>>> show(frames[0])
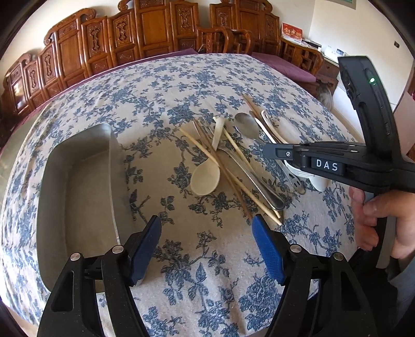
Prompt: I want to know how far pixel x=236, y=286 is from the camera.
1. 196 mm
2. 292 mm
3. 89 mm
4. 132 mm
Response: 4.

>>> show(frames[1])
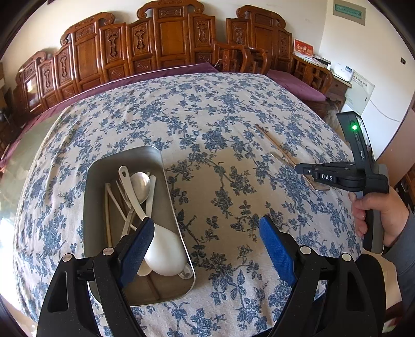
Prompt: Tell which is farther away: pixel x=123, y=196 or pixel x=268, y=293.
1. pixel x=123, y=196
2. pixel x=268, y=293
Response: 1.

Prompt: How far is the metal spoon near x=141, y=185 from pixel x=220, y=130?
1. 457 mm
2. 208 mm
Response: 2.

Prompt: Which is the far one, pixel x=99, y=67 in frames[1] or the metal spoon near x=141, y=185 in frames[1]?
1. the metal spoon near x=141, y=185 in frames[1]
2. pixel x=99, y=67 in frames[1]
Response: 2.

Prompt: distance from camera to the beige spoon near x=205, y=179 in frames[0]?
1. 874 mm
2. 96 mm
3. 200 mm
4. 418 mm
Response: 3.

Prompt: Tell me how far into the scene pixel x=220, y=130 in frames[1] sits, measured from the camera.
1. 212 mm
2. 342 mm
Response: 2.

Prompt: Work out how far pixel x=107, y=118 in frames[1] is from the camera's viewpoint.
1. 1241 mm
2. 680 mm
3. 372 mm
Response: 3.

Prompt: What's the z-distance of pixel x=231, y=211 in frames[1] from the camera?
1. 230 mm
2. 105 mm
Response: 1.

